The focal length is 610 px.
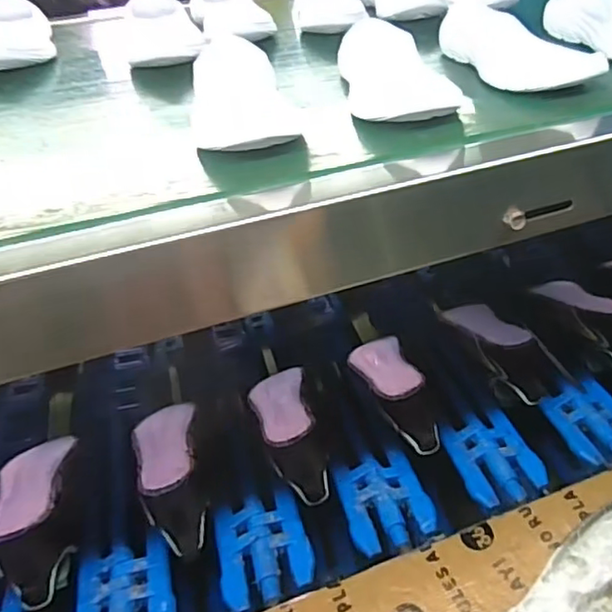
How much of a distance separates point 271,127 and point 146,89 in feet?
0.608

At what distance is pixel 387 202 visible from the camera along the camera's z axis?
0.999 m

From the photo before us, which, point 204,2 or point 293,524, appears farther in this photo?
point 204,2

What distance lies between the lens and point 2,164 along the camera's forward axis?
0.536 meters

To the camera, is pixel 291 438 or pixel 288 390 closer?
pixel 291 438

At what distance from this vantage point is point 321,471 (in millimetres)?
700

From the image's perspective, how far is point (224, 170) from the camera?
1.692 ft

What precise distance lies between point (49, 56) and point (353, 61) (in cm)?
39.3

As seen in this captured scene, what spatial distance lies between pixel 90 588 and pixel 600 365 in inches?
26.12

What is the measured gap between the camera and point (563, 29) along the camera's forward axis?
0.646 meters

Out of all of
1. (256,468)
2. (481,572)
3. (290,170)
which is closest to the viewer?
(290,170)

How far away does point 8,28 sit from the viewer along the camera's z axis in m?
0.790

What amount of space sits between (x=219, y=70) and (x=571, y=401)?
0.586 m

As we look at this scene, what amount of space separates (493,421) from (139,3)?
0.710 meters

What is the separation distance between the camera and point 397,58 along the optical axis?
0.589 metres

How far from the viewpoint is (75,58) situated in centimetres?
76.5

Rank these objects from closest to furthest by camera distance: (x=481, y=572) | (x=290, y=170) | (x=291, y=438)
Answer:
(x=290, y=170) < (x=481, y=572) < (x=291, y=438)

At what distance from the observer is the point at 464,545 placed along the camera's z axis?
616 mm

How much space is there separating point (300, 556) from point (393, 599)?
0.419ft

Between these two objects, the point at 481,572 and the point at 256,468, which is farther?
the point at 256,468

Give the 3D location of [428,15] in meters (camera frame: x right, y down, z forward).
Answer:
(0.161, -0.381, 0.746)

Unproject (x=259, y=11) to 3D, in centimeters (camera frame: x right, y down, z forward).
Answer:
(-5.7, -38.3, 76.8)

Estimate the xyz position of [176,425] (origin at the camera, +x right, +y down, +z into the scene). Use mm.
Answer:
(-143, 134, 763)
